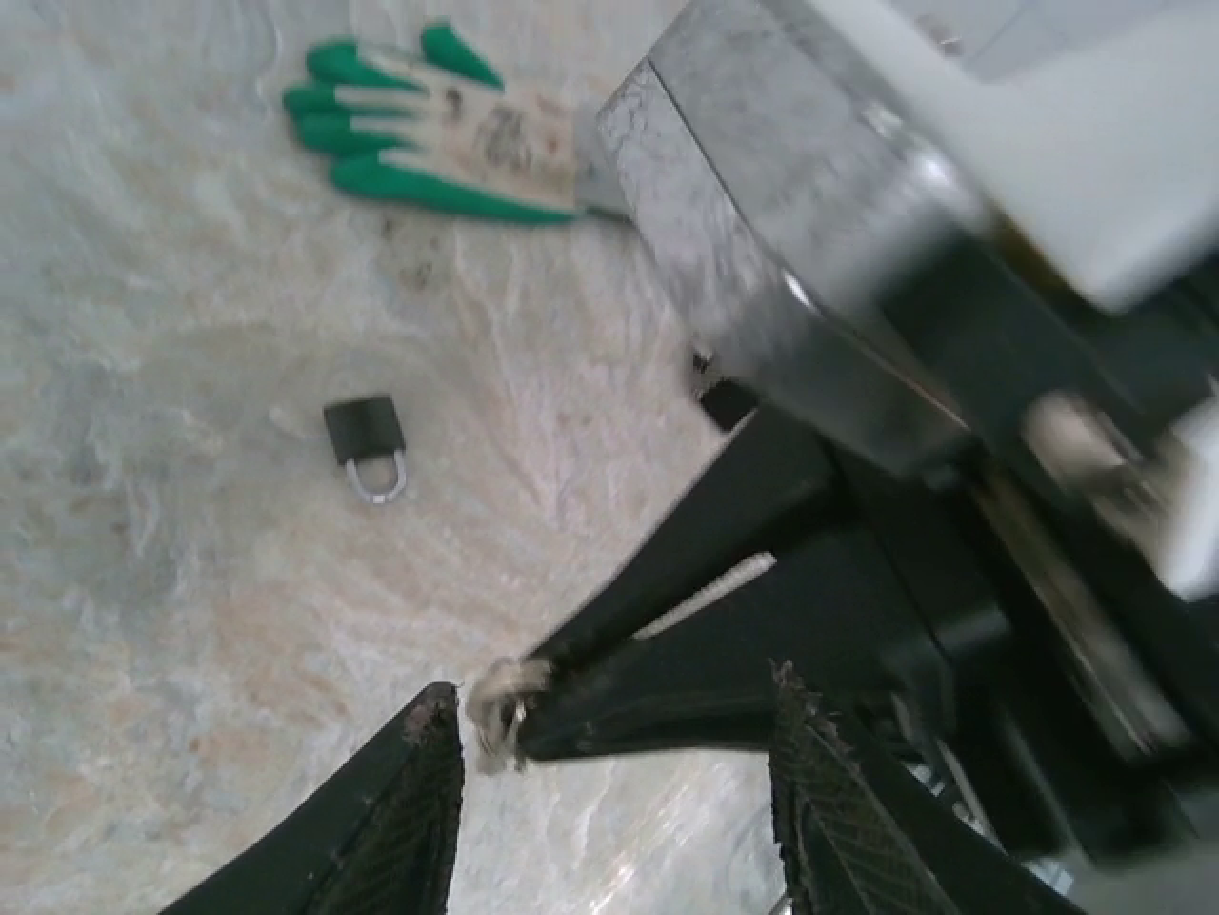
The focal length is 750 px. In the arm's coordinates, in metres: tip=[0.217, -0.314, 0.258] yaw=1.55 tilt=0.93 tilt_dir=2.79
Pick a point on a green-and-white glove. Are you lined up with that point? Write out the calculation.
Green-and-white glove: at (410, 124)
Going straight down, the gripper lands at: (519, 731)
Gap right in the picture ≈ -0.020 m
Gap up in the picture ≈ 0.313 m
Picture right, in the arm's axes = (cos(yaw), sin(yaw)) = (cos(1.55), sin(1.55)) = (0.021, 1.000)
Picture up, in the arm's axes = (-sin(yaw), cos(yaw)) = (-1.000, 0.021)
Move = gap right * picture right + gap up * picture up = -0.020 * (0.021, 1.000) + 0.313 * (-1.000, 0.021) = (-0.313, -0.013) m
Goal = tip + move = (0.217, -0.314) + (-0.313, -0.013) = (-0.096, -0.327) m
Length of the move = sqrt((-0.313)^2 + (-0.013)^2) = 0.313 m
Lined up (within 0.02 m)? 0.313 >= 0.02, so no
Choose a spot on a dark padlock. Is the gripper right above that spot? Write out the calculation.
Dark padlock: at (366, 439)
Going straight down, the gripper lands at: (519, 731)
Gap right in the picture ≈ -0.020 m
Gap up in the picture ≈ 0.134 m
Picture right, in the arm's axes = (cos(yaw), sin(yaw)) = (cos(1.55), sin(1.55)) = (0.021, 1.000)
Picture up, in the arm's axes = (-sin(yaw), cos(yaw)) = (-1.000, 0.021)
Move = gap right * picture right + gap up * picture up = -0.020 * (0.021, 1.000) + 0.134 * (-1.000, 0.021) = (-0.134, -0.017) m
Goal = tip + move = (0.217, -0.314) + (-0.134, -0.017) = (0.083, -0.331) m
Length of the move = sqrt((-0.134)^2 + (-0.017)^2) = 0.135 m
Lined up (within 0.02 m)? 0.135 >= 0.02, so no
